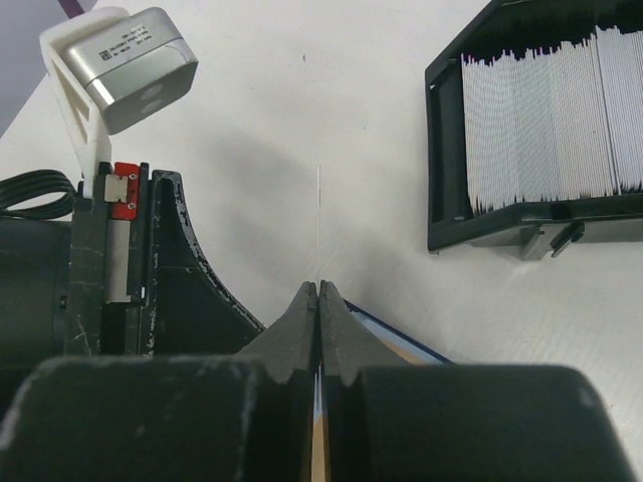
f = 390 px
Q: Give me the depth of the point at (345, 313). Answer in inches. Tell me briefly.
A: The point at (345, 313) sits 4.2 in from the camera.
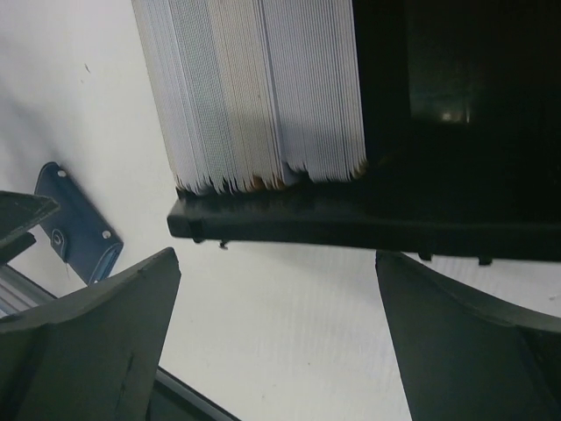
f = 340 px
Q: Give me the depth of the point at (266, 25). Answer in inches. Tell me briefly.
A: The point at (266, 25) sits 4.9 in from the camera.
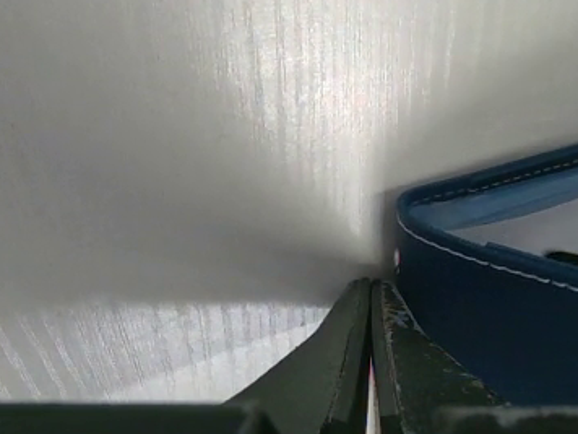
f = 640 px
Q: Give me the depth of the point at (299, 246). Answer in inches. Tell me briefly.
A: The point at (299, 246) sits 5.5 in from the camera.
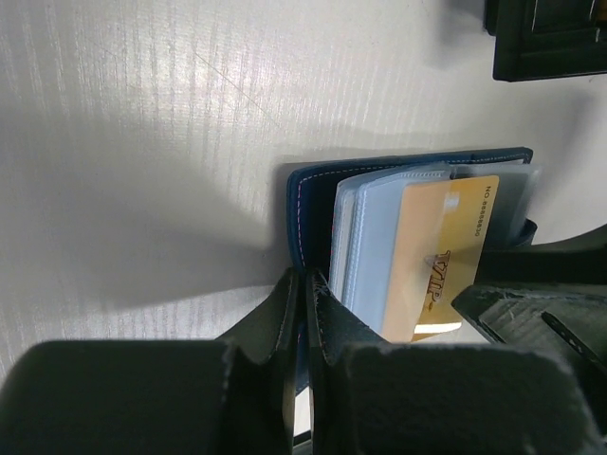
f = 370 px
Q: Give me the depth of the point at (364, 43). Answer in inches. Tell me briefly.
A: The point at (364, 43) sits 4.9 in from the camera.
